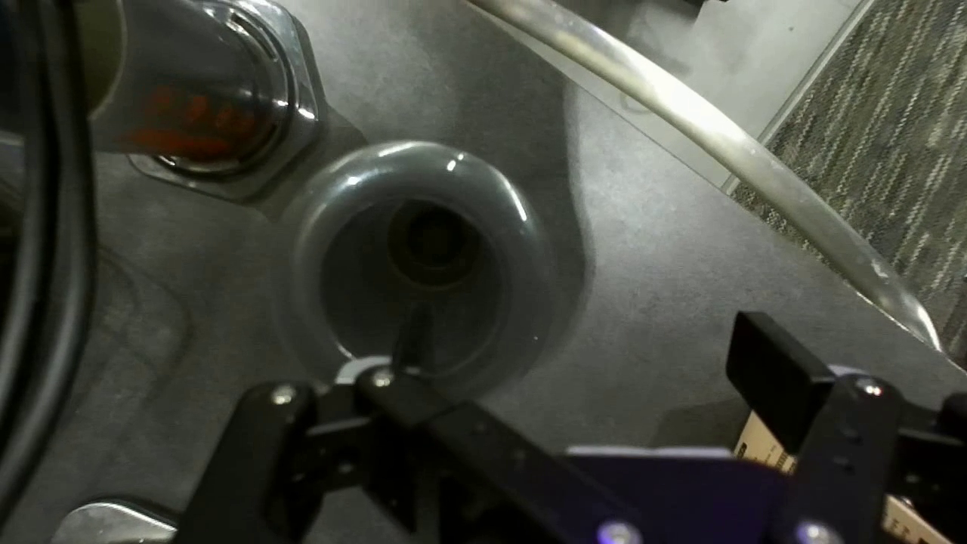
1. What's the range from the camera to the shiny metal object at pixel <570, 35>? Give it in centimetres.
Roughly 35.4 centimeters
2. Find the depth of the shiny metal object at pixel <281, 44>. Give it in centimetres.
Roughly 25.9 centimeters
